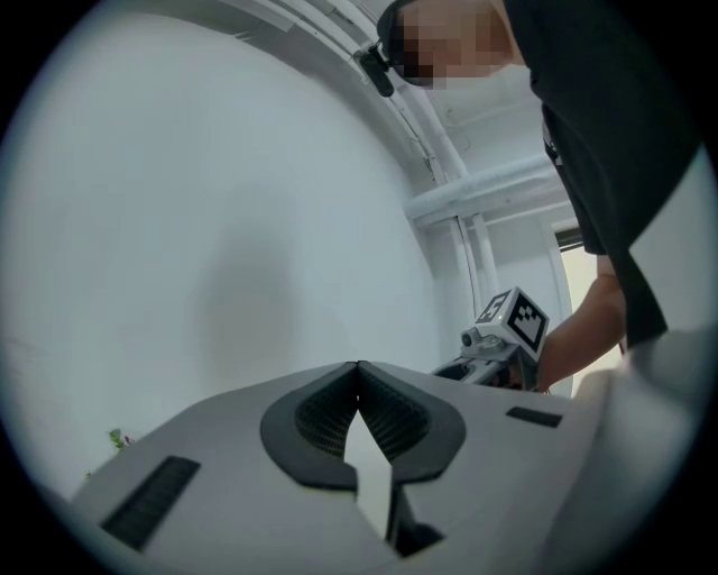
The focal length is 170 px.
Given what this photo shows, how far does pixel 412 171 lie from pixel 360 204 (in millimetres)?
1312

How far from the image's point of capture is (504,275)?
3.638 ft

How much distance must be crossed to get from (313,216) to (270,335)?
15.26 inches

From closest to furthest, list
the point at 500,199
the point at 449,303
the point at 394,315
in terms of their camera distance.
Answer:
the point at 394,315, the point at 500,199, the point at 449,303

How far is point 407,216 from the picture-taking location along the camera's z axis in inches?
47.28

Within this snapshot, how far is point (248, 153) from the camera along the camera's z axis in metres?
0.36

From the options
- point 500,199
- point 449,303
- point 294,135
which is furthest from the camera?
point 449,303

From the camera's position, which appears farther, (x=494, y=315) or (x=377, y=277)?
(x=377, y=277)

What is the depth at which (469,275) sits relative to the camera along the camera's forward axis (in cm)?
111.4

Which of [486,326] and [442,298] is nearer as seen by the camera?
[486,326]

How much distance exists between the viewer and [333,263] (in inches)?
22.22

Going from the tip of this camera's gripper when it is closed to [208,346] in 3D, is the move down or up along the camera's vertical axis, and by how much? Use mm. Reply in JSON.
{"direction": "down", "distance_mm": 62}

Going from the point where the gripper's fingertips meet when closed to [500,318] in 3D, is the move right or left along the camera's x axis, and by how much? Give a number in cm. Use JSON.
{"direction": "right", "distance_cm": 15.6}

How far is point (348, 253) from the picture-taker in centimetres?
63.1

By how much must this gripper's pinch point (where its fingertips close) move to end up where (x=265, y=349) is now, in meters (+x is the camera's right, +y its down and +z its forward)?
(-0.229, 0.090, 0.243)

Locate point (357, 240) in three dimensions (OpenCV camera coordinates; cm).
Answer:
(-1.2, -19.6, 68.3)

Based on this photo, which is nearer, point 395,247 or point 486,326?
point 486,326

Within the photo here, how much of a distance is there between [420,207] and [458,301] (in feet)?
2.75

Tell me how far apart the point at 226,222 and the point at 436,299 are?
4.970 ft

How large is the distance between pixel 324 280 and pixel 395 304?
441mm

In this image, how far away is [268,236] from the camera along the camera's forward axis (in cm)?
40.0

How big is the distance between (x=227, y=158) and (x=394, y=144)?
1703 mm

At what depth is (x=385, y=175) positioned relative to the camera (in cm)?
104.4

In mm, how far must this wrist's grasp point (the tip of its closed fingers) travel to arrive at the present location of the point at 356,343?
498

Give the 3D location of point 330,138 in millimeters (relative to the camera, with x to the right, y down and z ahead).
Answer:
(-143, -721, 653)

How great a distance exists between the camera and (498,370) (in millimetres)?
132

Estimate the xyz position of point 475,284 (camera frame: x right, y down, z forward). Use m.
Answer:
(0.834, -0.026, 1.092)
